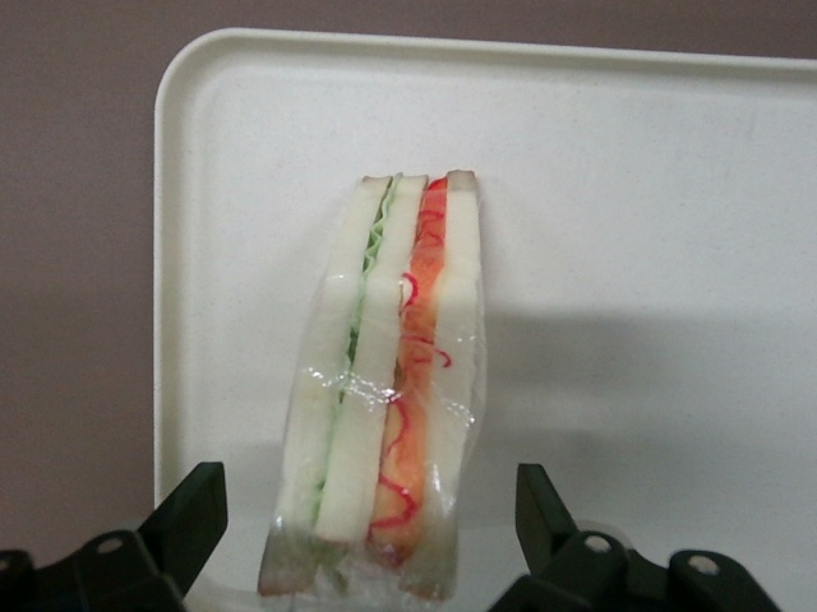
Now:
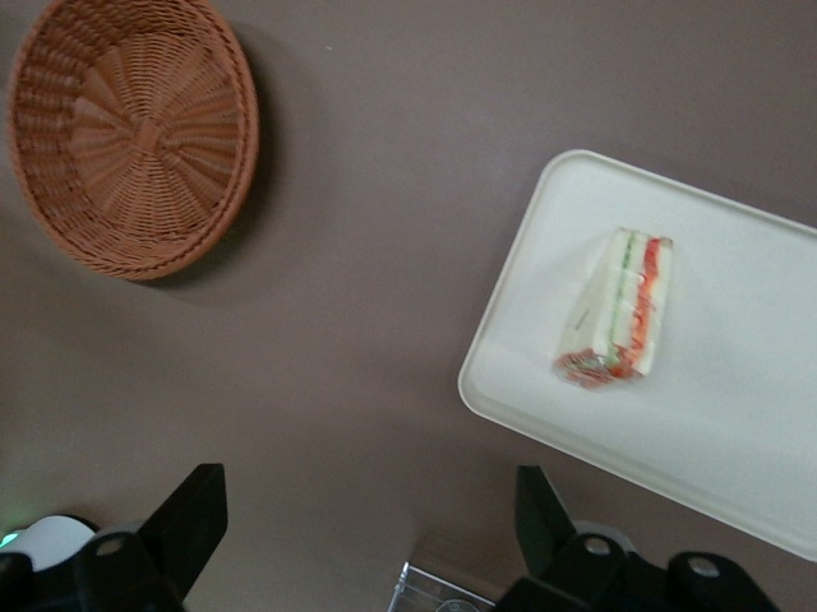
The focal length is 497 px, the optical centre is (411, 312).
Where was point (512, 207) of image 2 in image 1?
[139, 201]
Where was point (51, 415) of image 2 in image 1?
out of view
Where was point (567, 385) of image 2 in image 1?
hidden
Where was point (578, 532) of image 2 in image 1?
on the gripper
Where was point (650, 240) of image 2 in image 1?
[428, 186]
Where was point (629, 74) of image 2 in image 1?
out of view
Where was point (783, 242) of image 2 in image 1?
[702, 110]
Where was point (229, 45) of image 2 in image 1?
out of view
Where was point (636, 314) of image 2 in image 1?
[393, 402]
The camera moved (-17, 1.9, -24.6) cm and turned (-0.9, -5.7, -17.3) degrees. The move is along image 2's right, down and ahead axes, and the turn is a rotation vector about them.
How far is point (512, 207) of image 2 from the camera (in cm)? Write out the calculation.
In image 1: (139, 201)
Lens distortion: small
With the camera's turn undone = (139, 201) rotated by (0.9, 5.7, 17.3) degrees = (242, 132)
Shift in x = 242 - 512 = -270 px
Pixels from centre = 242 - 411 = -169 px
Depth = (focal length · move right - pixels from centre · move ahead) / shift = (497 · (-17) - (-169) · (-24.6)) / (-270) = (-8449 - 4157.4) / (-270) = -12606.4 / (-270) = 46.7 cm
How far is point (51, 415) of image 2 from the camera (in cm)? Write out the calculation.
In image 1: out of view, so can't triangulate
Depth by eye ≈ 61.7 cm
